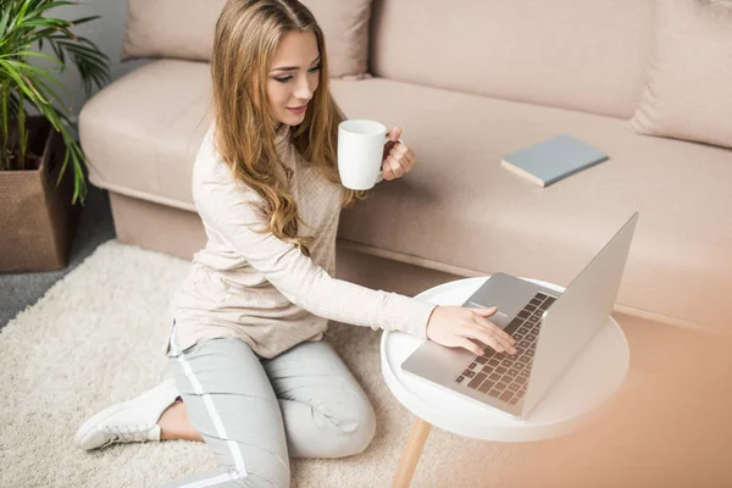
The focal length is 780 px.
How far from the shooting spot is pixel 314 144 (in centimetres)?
152

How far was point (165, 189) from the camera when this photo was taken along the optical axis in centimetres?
197

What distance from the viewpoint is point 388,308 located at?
4.28ft

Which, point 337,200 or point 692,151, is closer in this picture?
point 337,200

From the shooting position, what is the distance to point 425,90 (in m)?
2.16

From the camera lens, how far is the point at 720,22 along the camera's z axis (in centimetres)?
180

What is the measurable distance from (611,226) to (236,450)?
0.88m

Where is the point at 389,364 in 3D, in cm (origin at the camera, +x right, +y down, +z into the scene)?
(4, 19, 123)

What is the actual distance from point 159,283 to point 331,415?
0.76 metres

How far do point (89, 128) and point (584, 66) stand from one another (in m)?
1.28

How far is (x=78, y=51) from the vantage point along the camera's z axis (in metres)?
2.16

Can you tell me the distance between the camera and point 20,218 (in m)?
2.02

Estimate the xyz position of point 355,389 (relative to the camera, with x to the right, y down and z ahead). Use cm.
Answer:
(-2, 30, 160)

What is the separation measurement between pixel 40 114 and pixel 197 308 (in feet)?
3.95

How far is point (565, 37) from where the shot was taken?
2021 millimetres

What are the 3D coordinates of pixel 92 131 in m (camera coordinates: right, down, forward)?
(-0.70, -0.29, 2.00)

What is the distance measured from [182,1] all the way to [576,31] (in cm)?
109

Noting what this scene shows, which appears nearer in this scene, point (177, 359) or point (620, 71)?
point (177, 359)

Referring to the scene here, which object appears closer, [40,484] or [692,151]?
[40,484]

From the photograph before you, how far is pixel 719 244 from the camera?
1577 mm

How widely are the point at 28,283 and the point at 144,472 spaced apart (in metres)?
0.78
